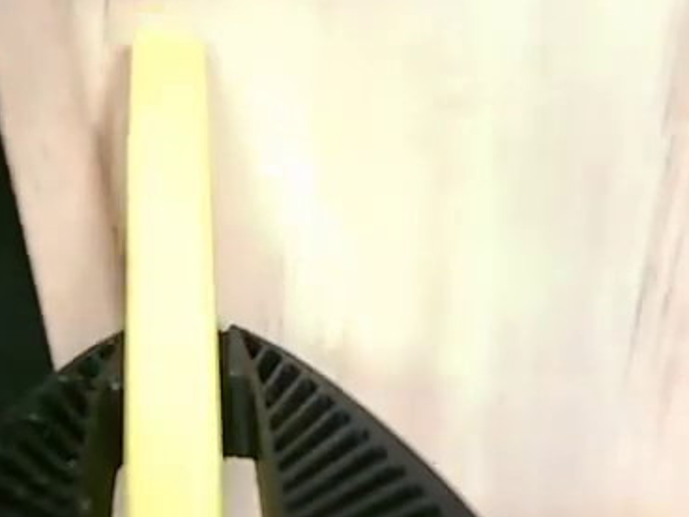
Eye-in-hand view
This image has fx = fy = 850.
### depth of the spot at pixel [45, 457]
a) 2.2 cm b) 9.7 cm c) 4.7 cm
b

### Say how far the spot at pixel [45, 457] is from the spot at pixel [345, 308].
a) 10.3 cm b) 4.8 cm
b

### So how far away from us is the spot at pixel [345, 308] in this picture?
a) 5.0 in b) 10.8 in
a

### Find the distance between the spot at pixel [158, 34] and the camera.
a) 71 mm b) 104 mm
b

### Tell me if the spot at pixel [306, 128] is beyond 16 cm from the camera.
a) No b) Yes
a

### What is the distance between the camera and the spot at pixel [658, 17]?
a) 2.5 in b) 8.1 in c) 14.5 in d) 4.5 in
d

